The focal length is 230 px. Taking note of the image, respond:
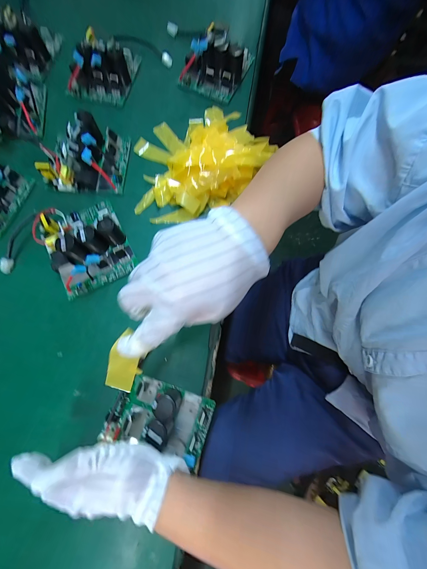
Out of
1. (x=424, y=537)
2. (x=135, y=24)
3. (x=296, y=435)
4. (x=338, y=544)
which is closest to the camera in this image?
(x=424, y=537)

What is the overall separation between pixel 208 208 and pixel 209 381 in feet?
0.955

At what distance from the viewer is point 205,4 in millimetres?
558

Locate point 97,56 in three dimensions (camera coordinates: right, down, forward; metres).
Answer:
(-0.210, -0.415, 0.416)

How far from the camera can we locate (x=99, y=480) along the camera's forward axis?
21.0cm

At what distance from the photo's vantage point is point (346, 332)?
302 mm

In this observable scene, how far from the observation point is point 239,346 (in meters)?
0.534

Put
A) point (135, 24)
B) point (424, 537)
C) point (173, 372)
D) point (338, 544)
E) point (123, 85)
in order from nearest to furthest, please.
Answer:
point (424, 537) → point (338, 544) → point (173, 372) → point (123, 85) → point (135, 24)

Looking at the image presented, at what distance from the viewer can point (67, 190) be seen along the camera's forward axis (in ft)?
1.332

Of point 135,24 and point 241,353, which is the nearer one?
point 241,353

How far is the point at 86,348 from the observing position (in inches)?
13.71

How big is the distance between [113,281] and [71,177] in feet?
0.656

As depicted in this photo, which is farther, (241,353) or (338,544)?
(241,353)

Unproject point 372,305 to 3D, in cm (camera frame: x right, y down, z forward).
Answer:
(17.7, 2.3, 25.5)

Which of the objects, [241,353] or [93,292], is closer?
[93,292]

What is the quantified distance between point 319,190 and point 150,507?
367mm

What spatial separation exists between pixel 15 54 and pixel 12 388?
0.627m

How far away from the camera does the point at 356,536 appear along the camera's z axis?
0.197 metres

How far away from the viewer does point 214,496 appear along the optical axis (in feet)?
0.770

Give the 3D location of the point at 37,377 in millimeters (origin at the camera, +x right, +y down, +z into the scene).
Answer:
(-266, 140, 346)

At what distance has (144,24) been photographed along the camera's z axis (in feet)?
2.100

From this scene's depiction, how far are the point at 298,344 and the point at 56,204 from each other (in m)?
0.496

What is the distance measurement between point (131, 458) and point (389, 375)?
26.3 cm
